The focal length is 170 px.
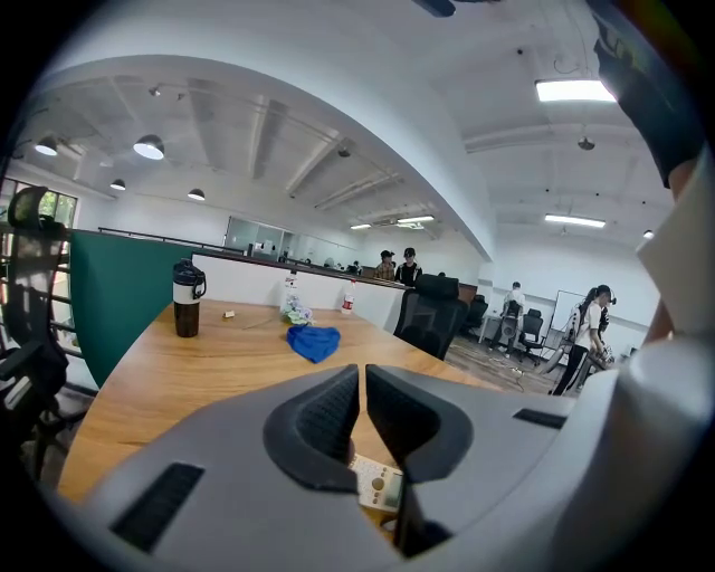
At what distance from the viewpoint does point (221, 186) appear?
143.94 inches

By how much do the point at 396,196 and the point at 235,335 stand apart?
176.97 inches

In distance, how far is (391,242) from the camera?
17.452ft

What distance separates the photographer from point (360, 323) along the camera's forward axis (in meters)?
0.903

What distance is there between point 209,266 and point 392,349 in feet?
2.905

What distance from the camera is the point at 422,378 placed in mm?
84

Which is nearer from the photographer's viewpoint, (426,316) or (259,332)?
(259,332)

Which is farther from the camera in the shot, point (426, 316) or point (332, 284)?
point (426, 316)

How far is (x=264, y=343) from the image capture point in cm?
46.1

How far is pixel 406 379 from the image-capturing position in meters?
0.084

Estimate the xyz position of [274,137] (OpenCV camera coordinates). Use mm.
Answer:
(-1696, -2985, 2550)

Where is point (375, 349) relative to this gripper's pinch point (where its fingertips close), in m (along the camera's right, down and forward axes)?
(0.061, 0.196, 0.521)

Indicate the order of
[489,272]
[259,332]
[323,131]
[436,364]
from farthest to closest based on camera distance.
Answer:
[489,272] → [323,131] → [436,364] → [259,332]

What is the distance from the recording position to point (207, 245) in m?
3.872

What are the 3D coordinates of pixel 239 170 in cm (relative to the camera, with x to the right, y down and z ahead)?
(-335.1, -325.7, 363.5)

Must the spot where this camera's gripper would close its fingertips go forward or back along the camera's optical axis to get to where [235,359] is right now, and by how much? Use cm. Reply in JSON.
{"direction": "forward", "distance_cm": 23.4}

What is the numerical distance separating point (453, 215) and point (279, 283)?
231.2cm

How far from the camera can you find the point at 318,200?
5144 millimetres

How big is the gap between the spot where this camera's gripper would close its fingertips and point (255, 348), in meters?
0.454

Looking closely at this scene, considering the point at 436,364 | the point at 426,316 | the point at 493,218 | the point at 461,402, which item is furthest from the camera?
the point at 493,218

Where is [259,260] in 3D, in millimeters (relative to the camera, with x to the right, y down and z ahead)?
(-489, -122, 764)

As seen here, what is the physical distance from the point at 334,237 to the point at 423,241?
2877 mm

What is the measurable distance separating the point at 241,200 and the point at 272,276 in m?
5.088

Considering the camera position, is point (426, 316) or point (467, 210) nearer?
point (426, 316)

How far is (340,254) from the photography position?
5.293 metres

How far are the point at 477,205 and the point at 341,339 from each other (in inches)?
130.08

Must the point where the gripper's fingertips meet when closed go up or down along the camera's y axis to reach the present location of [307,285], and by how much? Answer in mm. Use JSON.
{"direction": "up", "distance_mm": 52}
